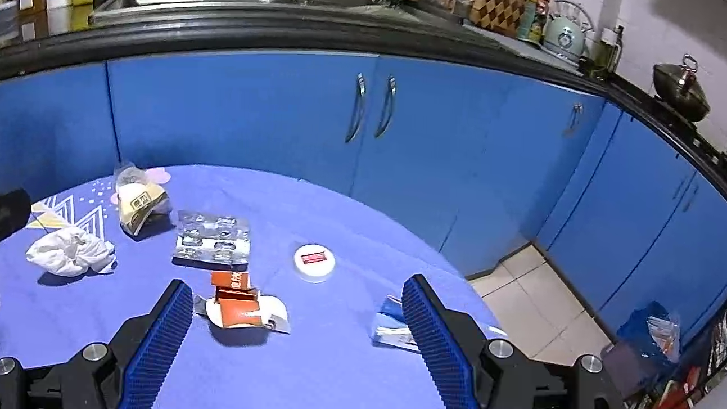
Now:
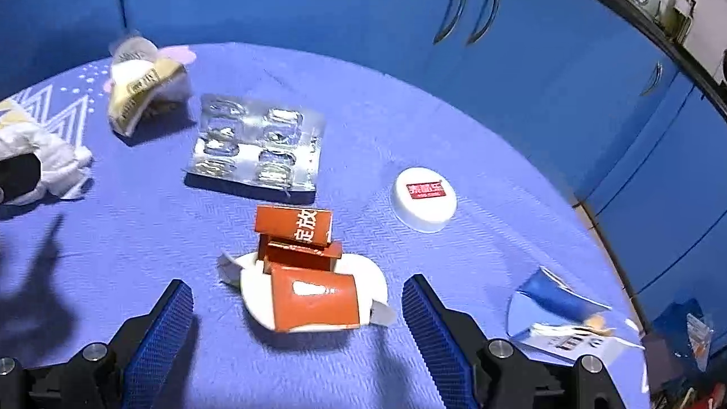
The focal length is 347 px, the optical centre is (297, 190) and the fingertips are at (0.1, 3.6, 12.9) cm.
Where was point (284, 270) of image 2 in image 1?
[228, 301]
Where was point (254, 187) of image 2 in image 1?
[212, 263]
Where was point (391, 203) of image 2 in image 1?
[292, 267]
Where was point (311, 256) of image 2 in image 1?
[241, 295]
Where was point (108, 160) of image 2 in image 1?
[124, 249]
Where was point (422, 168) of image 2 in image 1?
[312, 244]
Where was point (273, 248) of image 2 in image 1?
[221, 292]
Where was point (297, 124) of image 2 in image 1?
[235, 225]
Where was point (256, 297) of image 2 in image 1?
[214, 315]
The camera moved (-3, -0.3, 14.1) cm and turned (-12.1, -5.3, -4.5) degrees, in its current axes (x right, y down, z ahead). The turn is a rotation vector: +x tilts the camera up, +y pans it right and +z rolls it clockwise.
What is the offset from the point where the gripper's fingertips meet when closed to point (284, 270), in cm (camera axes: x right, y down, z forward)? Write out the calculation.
Match in image 1: (228, 301)
Lens distortion: too large to triangulate
Depth by eye: about 12.2 cm
Right of the camera = (x - centre x) * depth / focal length = (284 - 297) * 12.2 / 347 = -0.5 cm
Down from the camera = (y - centre y) * depth / focal length = (270 - 190) * 12.2 / 347 = 2.8 cm
From the fingertips = (right, down, depth) - fingertips = (-0.5, 2.8, 12.2) - (0.1, 3.6, 12.9) = (-0.6, -0.8, -0.7) cm
Would closing now pinch that exact spot? yes
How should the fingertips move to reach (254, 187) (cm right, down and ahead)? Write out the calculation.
Match in image 1: (212, 263)
Lens distortion: too large to triangulate
Depth by eye: about 18.8 cm
Right of the camera = (x - centre x) * depth / focal length = (254 - 297) * 18.8 / 347 = -2.3 cm
Down from the camera = (y - centre y) * depth / focal length = (187 - 190) * 18.8 / 347 = -0.2 cm
From the fingertips = (right, down, depth) - fingertips = (-2.3, -0.2, 18.8) - (0.1, 3.6, 12.9) = (-2.4, -3.8, 5.9) cm
Would closing now pinch that exact spot? no
